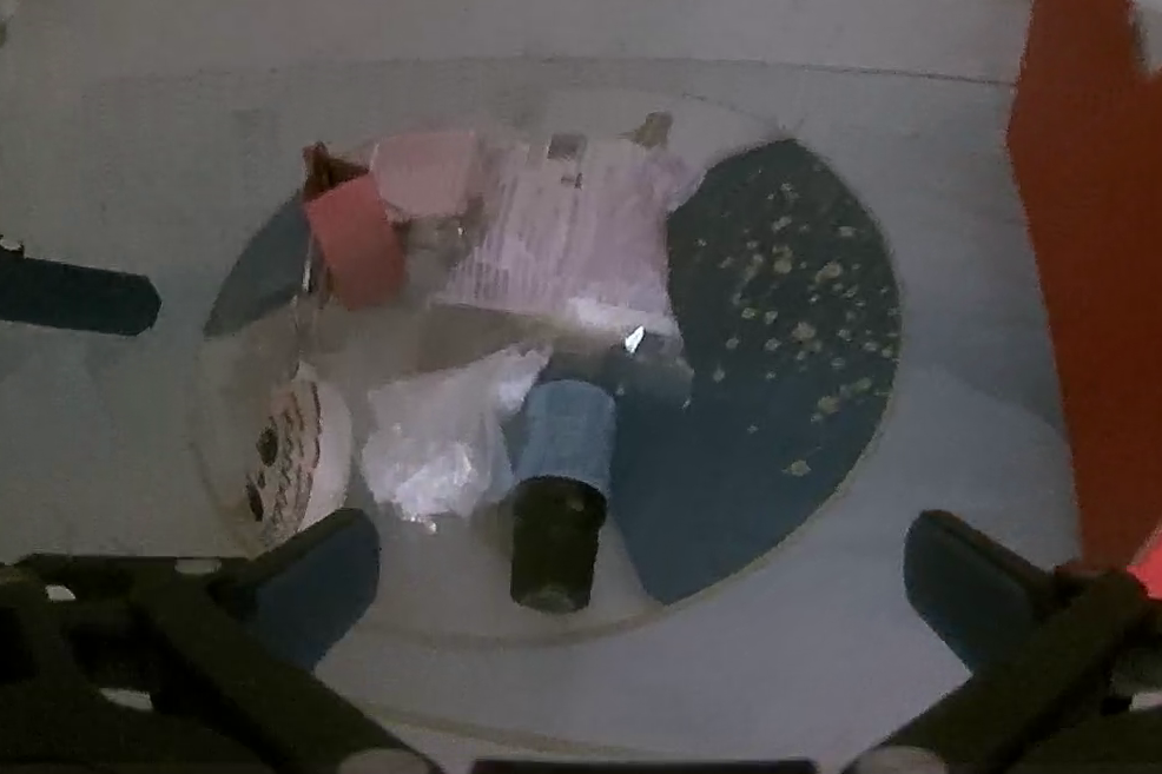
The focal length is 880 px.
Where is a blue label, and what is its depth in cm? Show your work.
Position in the image: (569, 416)
Endpoints: (524, 430), (613, 441)
Apparent size = √((613 - 524)² + (441 - 430)²) = 90 px
Real size ≈ 2.4 cm
Distance from the camera = focal length × real size / apparent size = 880 × 2.4 / 90 = 23.5 cm
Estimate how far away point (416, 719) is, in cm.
20.1
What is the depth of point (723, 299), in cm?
29.1
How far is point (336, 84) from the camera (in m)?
0.410
